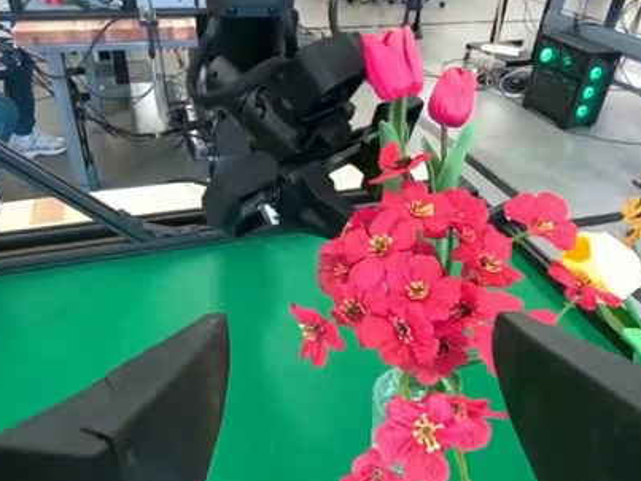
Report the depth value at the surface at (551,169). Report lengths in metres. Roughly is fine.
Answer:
About 3.03 m.
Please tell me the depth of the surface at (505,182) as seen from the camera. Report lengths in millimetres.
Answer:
Roughly 2889 mm.
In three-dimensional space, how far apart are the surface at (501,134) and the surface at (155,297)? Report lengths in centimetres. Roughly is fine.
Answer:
It comes to 321 cm.
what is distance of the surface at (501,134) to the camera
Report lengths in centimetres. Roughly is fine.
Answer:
343 cm from the camera.
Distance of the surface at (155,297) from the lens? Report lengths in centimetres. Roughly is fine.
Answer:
About 64 cm from the camera.
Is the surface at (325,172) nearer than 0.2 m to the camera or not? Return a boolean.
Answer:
False
